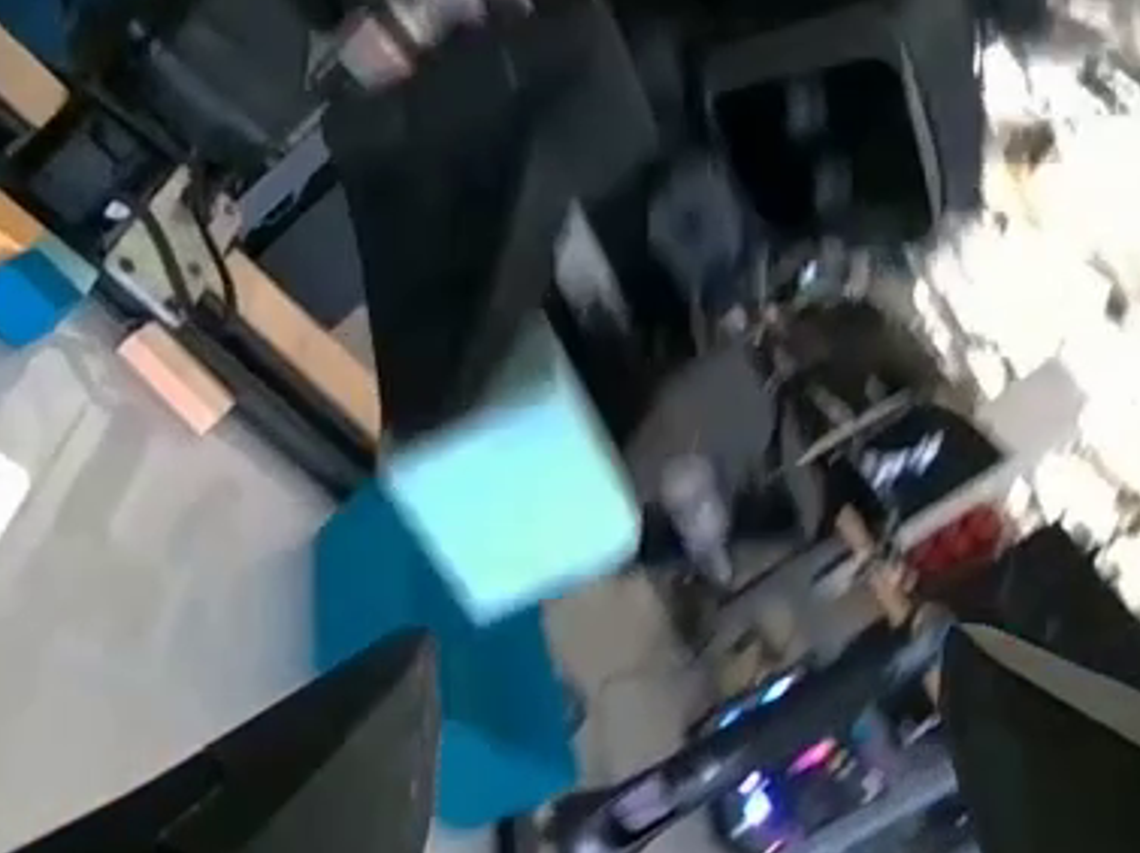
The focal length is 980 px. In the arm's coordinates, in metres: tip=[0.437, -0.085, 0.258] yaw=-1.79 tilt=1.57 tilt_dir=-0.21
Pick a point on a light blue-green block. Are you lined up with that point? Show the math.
Light blue-green block: at (509, 494)
Going straight down, the gripper lands: below the picture
Offset right in the picture ≈ -0.019 m
Offset up in the picture ≈ 0.041 m
Picture right, in the arm's axes = (cos(yaw), sin(yaw)) = (cos(-1.79), sin(-1.79)) = (-0.217, -0.976)
Picture up, in the arm's axes = (-sin(yaw), cos(yaw)) = (0.976, -0.217)
Move = offset right × picture right + offset up × picture up = -0.019 × (-0.217, -0.976) + 0.041 × (0.976, -0.217) = (0.044, 0.010) m
New position = tip + move = (0.437, -0.085) + (0.044, 0.010) = (0.481, -0.075) m
Distance to move = √(0.044² + 0.010²) = 0.045 m
Lined up (within 0.02 m)? 0.045 ≥ 0.02, so no
